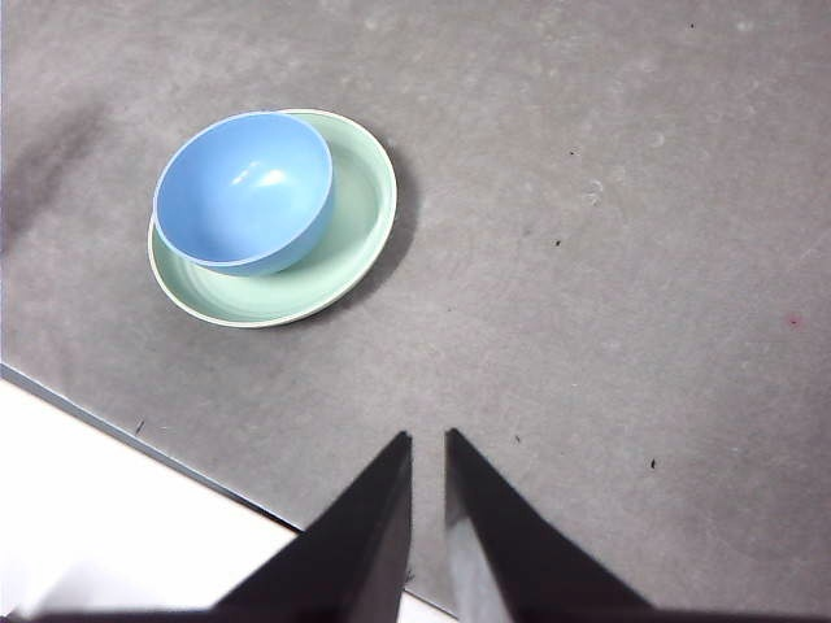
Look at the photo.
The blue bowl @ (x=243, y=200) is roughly 13.4 cm across.
